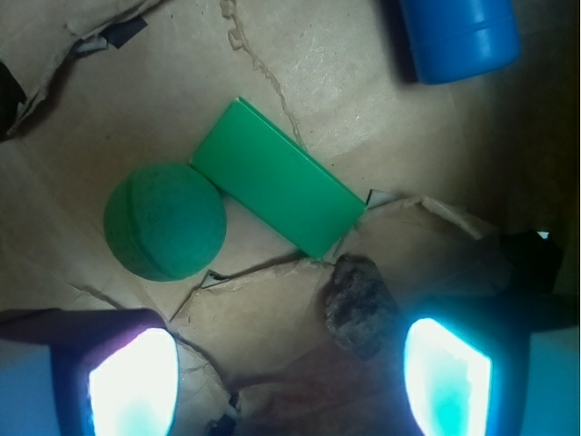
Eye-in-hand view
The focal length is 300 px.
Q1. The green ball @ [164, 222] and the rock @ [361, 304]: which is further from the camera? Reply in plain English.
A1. Between the green ball @ [164, 222] and the rock @ [361, 304], the more distant from the lens is the rock.

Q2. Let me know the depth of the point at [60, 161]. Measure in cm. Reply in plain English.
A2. In camera coordinates, the point at [60, 161] has a depth of 10.7 cm.

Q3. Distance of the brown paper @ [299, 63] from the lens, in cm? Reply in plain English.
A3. From where the picture was taken, the brown paper @ [299, 63] is about 10.7 cm away.

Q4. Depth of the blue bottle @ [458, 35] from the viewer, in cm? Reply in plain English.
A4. In this image, the depth of the blue bottle @ [458, 35] is roughly 8.4 cm.

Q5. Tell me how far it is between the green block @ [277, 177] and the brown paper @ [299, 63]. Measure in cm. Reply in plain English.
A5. The brown paper @ [299, 63] lies at a distance from the green block @ [277, 177] of about 4.3 cm.

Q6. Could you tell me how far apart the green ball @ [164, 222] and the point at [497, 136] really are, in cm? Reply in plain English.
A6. A string stretched from the green ball @ [164, 222] to the point at [497, 136] would measure 13.4 cm.

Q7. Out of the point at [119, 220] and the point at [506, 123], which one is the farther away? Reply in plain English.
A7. Between the point at [506, 123] and the point at [119, 220], the one that lies farther from the camera is the point at [506, 123].

